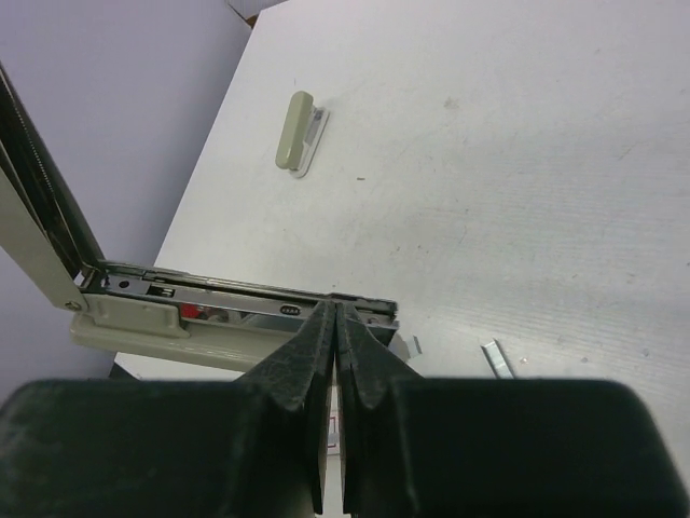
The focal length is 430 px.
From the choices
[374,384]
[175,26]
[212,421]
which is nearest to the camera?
[212,421]

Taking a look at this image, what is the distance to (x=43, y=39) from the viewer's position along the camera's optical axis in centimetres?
62.0

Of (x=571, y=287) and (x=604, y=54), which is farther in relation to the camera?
(x=604, y=54)

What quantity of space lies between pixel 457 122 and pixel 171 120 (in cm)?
55.8

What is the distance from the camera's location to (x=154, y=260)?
0.787 meters

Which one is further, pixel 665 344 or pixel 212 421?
pixel 665 344

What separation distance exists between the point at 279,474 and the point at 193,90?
869 mm

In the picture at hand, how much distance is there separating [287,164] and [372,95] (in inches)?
5.52

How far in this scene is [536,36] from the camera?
1.394 feet

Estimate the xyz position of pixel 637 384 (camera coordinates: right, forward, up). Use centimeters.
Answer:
(19.9, 28.3, -8.6)

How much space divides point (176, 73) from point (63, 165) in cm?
26.0

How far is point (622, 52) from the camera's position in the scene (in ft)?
1.205

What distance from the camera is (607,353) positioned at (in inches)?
11.76

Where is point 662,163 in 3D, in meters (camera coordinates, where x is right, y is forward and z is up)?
(0.243, 0.319, 0.071)

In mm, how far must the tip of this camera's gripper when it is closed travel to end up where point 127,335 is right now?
97

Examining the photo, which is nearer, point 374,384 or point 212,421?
point 212,421

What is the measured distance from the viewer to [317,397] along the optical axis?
0.272ft

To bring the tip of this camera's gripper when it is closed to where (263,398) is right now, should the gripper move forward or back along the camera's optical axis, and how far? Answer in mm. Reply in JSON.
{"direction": "back", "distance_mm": 109}

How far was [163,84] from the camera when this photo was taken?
29.86 inches

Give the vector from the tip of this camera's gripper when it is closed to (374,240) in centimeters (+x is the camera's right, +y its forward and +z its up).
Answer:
(3.7, 31.0, 3.7)

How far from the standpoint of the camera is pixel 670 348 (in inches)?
10.99

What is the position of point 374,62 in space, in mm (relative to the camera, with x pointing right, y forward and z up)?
(42, 561, 259)

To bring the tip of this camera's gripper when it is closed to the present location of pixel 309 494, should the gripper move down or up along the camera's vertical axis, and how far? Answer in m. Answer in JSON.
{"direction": "down", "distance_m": 0.023}

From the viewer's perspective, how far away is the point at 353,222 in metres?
0.486

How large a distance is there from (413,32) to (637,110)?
0.971 feet

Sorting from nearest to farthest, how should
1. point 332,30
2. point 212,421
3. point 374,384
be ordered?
point 212,421
point 374,384
point 332,30

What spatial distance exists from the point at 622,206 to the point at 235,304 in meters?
0.307
